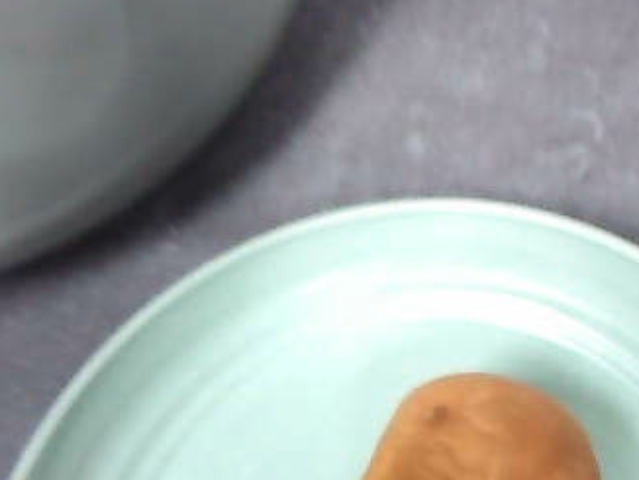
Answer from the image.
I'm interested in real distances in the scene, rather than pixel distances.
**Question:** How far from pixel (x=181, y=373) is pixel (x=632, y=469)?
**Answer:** 11.8 cm.

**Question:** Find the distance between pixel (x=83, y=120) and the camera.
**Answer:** 23.1 cm.

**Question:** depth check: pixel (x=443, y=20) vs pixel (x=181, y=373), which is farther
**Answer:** Pixel (x=443, y=20).

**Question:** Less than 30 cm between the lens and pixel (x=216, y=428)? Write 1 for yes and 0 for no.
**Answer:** 1

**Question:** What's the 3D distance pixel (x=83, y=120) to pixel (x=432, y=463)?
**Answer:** 12.3 cm.

